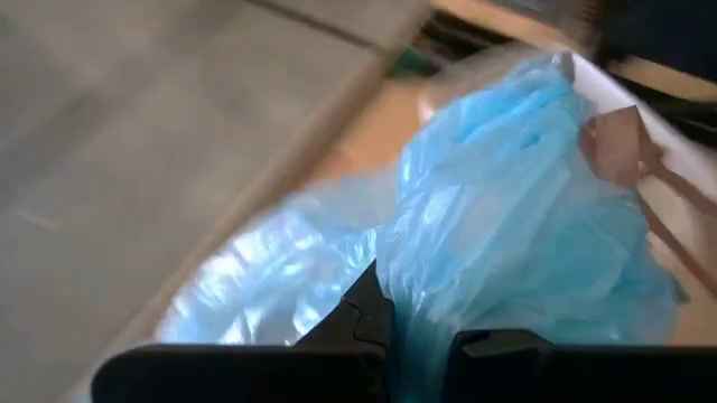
the point at [254, 71] depth from viewpoint: 1.9 meters
farther target (the point at [360, 34], the point at [669, 106]): The point at [360, 34]
the point at [25, 303] to the point at [360, 34] straight line: 1.9 meters
farther object (the point at [25, 303] | the point at [112, 28]): The point at [112, 28]
